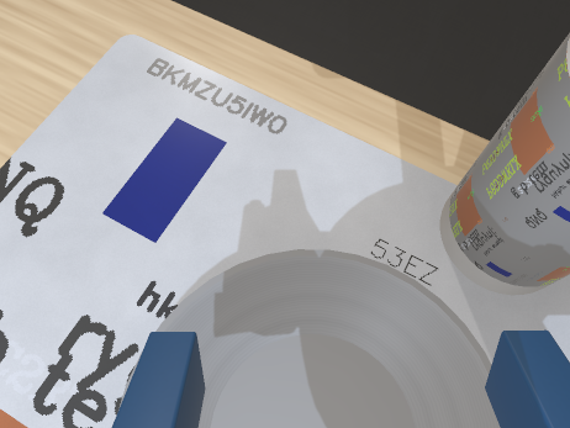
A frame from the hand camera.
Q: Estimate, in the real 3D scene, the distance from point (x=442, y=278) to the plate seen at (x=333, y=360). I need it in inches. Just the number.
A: 2.6
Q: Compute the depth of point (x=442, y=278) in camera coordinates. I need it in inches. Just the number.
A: 9.3
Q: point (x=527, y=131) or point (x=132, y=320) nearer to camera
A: point (x=527, y=131)
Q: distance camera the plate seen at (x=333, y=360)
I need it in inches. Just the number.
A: 8.5
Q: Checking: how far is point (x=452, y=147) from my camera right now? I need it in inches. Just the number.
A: 10.5
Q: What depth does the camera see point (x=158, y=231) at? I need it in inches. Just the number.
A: 9.6
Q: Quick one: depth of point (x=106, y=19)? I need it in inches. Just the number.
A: 11.9
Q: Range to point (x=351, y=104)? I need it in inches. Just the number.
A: 11.0
